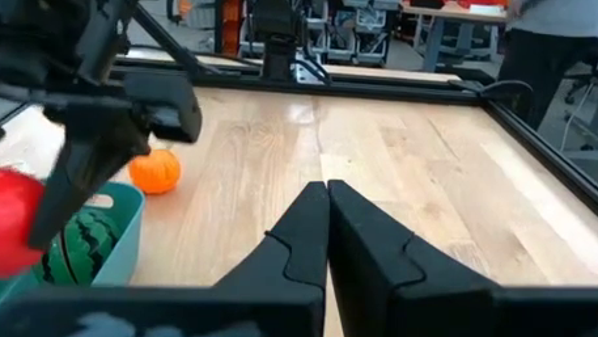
Input: Width of the orange ball at column 155, row 168 please. Give it in m. Round it. Tell me briefly.
Output: Roughly 0.05 metres.
Input: What's the camera depth reading for the orange ball at column 155, row 168, in m? Round it. Tell me briefly.
Output: Roughly 0.43 metres from the viewpoint.
Input: Please compute the straight-line distance between the green ball at column 81, row 247 and the orange ball at column 155, row 168. Give it in m. Round it. Tell me briefly.
Output: approx 0.15 metres
Input: What's the depth of the green ball at column 81, row 247 in this frame, in m? Round it. Tell me briefly.
Output: I'd estimate 0.29 metres.
